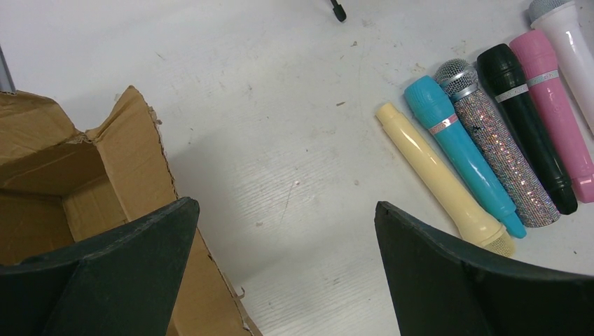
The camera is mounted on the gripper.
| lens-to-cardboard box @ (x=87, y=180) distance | 0.37 m |
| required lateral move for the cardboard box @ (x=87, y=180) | Left |
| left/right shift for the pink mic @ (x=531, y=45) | 0.31 m right |
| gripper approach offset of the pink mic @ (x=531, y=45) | 0.30 m |
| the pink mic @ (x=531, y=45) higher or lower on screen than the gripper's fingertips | Higher |
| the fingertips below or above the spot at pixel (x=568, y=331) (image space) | Above |
